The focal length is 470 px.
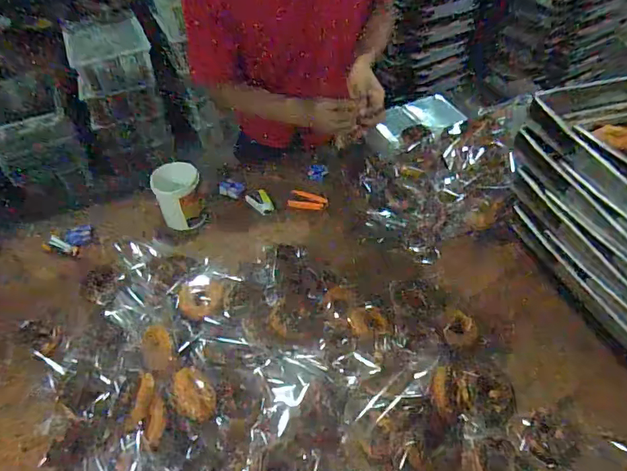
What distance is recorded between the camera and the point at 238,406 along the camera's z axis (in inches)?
31.39

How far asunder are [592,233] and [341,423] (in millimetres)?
535

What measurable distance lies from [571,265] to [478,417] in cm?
32.5

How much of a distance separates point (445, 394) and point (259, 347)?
0.334 meters

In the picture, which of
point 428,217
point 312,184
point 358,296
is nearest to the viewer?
point 358,296

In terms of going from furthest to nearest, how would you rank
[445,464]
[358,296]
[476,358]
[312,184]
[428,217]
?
[312,184] > [428,217] > [358,296] > [476,358] > [445,464]

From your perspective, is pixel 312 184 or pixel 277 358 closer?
pixel 277 358

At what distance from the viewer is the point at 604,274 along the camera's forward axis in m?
0.793

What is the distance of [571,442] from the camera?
0.745 meters

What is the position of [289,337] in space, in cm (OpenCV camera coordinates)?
(-4.4, 18.9, 86.9)

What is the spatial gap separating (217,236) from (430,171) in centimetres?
51.0

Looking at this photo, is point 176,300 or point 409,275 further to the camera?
point 409,275

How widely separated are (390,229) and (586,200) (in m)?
0.386

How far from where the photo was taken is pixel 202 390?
0.796 m

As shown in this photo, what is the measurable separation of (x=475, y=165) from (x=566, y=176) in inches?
8.85

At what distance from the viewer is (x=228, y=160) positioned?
3.745ft

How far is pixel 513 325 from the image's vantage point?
89.4 cm

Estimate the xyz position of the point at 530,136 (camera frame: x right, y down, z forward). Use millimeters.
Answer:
(418, -190, 896)

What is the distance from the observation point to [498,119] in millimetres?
1031

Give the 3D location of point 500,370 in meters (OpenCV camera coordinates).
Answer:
(0.335, 0.241, 0.838)

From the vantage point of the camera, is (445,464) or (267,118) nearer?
(445,464)

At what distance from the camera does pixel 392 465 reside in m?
0.726

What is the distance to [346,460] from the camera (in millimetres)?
732
